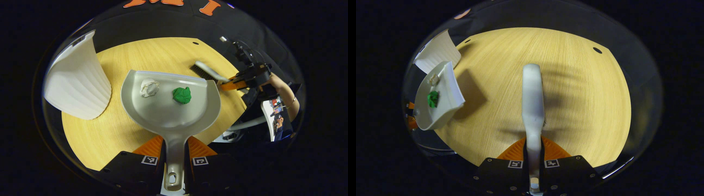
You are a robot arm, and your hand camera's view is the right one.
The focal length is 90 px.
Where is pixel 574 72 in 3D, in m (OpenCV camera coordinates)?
(0.121, -0.087, 0.205)

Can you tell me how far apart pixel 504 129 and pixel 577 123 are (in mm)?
159

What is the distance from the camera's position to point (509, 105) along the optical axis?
0.601 feet

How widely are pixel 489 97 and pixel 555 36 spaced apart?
1.246ft

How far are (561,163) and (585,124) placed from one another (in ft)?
0.45

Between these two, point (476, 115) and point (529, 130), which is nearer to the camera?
point (529, 130)

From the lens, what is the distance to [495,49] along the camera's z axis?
0.825 ft

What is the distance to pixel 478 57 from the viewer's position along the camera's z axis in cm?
24.5

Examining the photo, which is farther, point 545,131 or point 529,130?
point 545,131

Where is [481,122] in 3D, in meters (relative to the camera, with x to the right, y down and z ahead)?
(-0.115, 0.059, 0.173)

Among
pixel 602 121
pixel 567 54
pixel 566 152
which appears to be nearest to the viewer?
pixel 566 152

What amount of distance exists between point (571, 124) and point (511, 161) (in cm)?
14.5

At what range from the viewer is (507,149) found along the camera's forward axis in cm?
10.0

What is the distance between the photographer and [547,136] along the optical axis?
0.16 metres

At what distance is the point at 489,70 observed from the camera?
0.713ft

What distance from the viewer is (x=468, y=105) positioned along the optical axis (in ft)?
0.62

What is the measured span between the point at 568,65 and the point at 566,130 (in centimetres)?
19.3

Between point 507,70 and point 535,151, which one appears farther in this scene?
point 507,70

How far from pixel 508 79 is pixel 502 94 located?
0.157 ft

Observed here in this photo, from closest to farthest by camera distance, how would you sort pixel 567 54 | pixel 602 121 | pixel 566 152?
pixel 566 152, pixel 602 121, pixel 567 54

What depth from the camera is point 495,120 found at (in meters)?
0.17

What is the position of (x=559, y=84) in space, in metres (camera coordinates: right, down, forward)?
(0.068, -0.041, 0.194)

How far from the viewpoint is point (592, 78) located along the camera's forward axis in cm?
19.9
